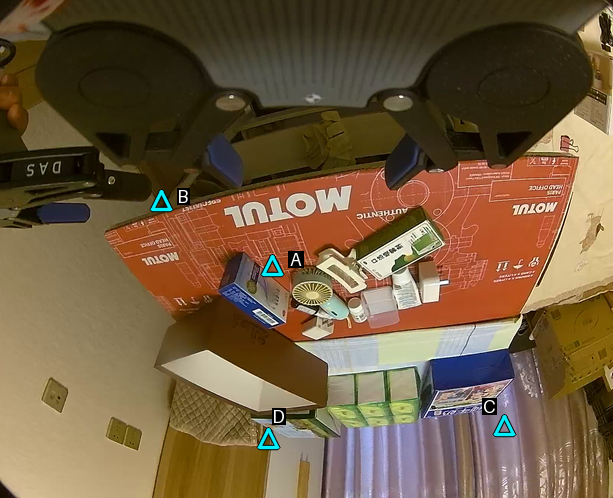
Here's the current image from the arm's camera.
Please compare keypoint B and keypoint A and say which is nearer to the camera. keypoint A
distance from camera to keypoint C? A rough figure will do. 119 centimetres
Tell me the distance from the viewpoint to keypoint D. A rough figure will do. 87 centimetres
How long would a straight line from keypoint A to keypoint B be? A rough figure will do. 102 centimetres
